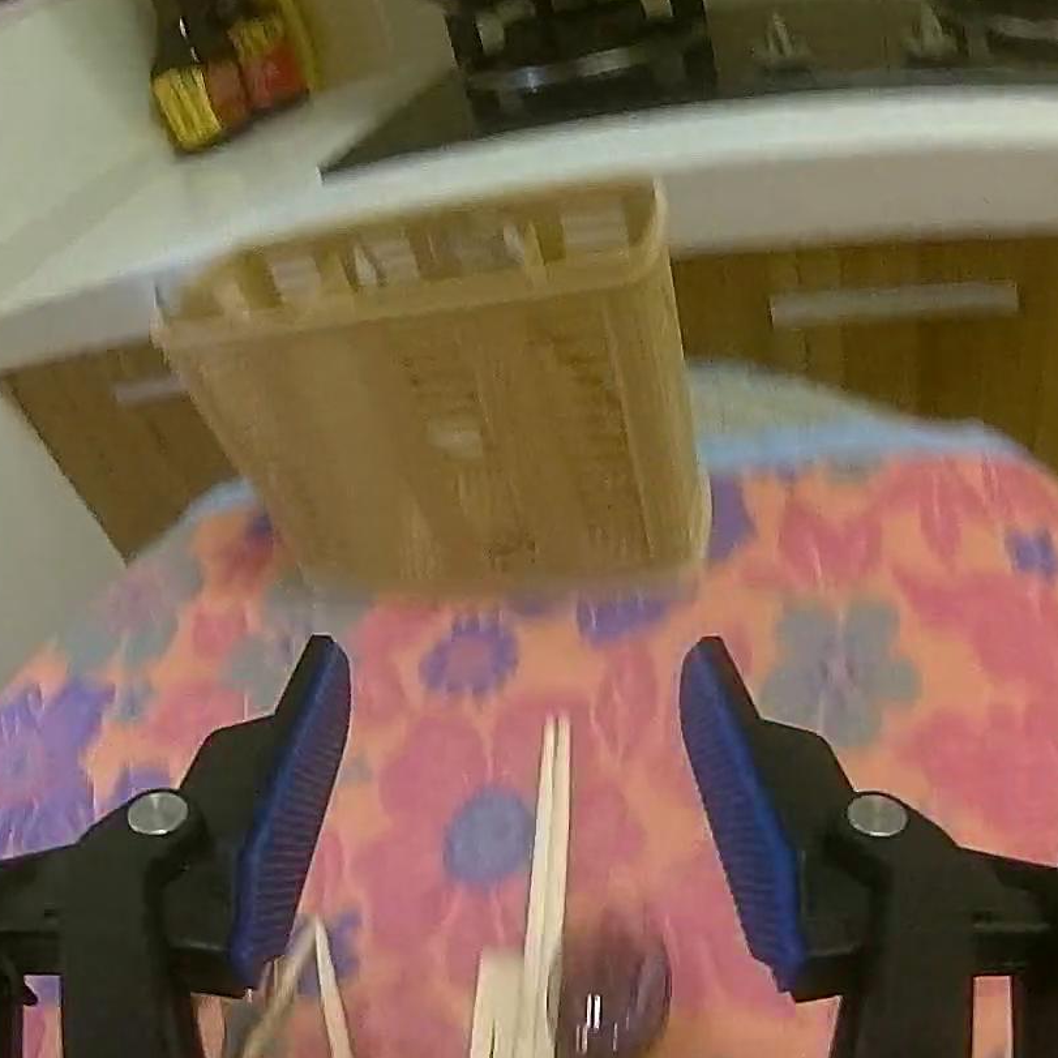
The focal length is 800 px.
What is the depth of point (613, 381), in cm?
25.0
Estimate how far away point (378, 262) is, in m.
0.314
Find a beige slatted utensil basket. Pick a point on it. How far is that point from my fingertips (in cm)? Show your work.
Where the fingertips would meet: at (527, 689), depth ≈ 12.9 cm
Beige slatted utensil basket: at (448, 399), depth ≈ 26.6 cm
Forward = object depth − fingertip depth = 26.6 − 12.9 = 13.7 cm
Right of the fingertips ≈ -2.5 cm
Down from the fingertips ≈ -5.9 cm
Total distance = √(forward² + right² + down²) = √(13.7² + (-2.5)² + (-5.9)²) = 15.1 cm
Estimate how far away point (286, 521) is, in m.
0.340
